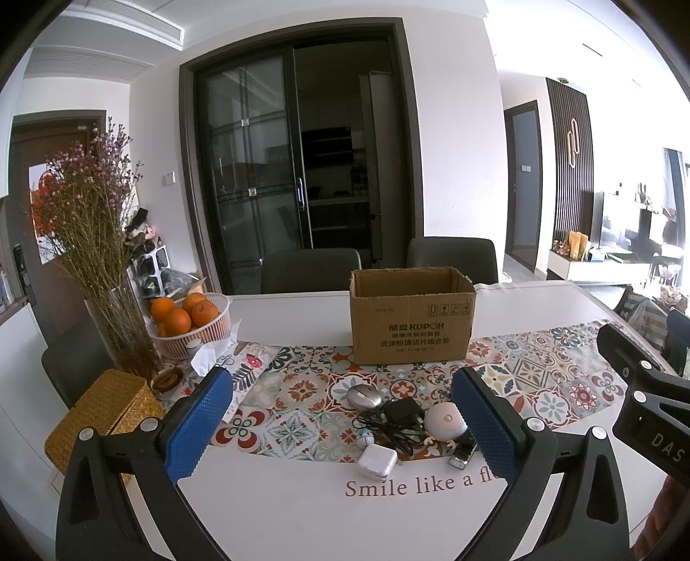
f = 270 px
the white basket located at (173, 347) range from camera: 53.2cm
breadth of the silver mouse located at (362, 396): 5.4cm
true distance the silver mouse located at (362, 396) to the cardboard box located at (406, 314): 15.7cm
